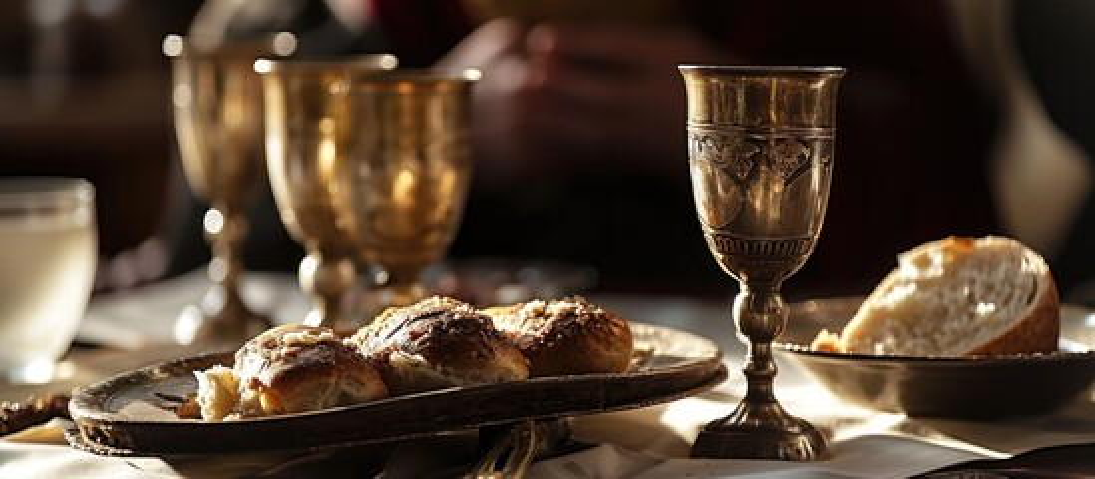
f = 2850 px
Query: Tell me the distance from the camera to the goblet stem @ (760, 398). (in m) Number only.
Result: 1.2
Query: distance camera the chalice base @ (760, 438)
(in m) Number only.
Result: 1.2
Query: How much distance lies between the goblet stem @ (760, 398) and the chalice stem @ (226, 248), point to point? (in m) Number only.
Result: 0.6
Query: Please tell me whether the chalice stem @ (226, 248) or the bread crust @ (934, 274) is farther from the camera.
Result: chalice stem
Query: I wonder if point (292, 74) is further away from the camera than point (489, 350).
Result: Yes
Query: Is point (419, 200) out past 3m from the camera?
Result: No
Query: If I'm looking through this camera, how far away is point (395, 248)? (in m) Number only.
Result: 1.5
Query: What distance separates the bread crust @ (934, 274) from point (292, 74)? (in m) Number only.
Result: 0.4
